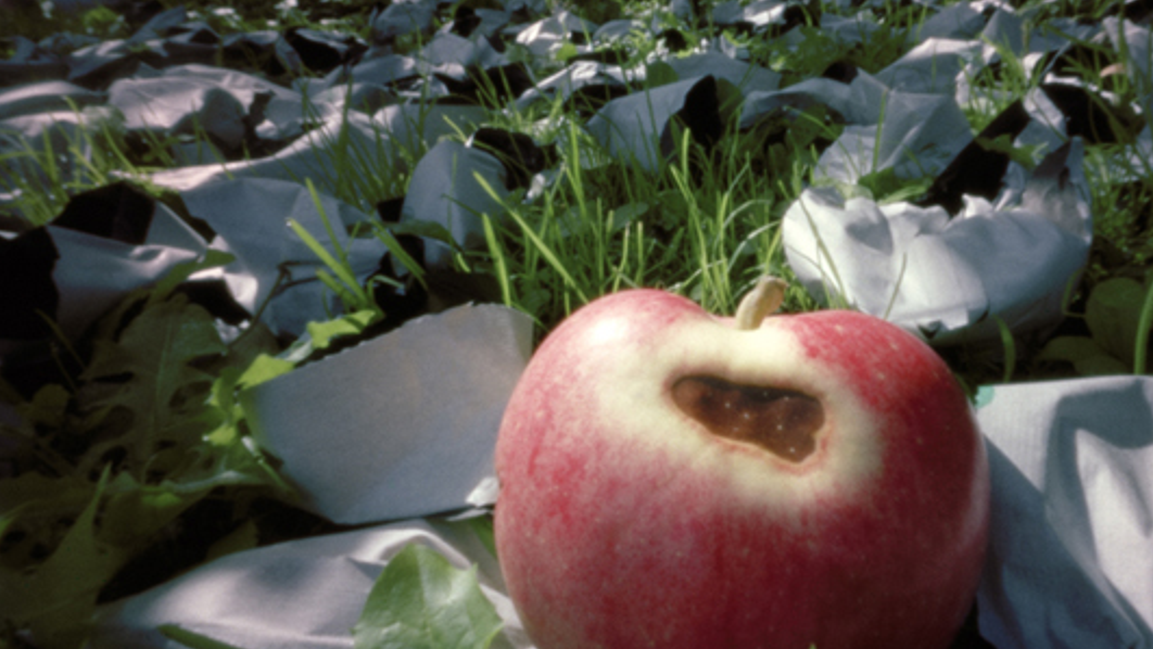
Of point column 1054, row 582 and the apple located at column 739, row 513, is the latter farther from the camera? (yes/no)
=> no
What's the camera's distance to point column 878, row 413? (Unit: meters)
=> Point column 878, row 413 sits about 0.136 meters away.
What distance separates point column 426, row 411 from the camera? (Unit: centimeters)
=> Estimated at 19.4 centimeters.
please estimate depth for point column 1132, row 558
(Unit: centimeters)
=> The camera is 14.7 centimeters from point column 1132, row 558.
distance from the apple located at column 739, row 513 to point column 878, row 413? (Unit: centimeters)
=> About 2.9 centimeters, straight-line.
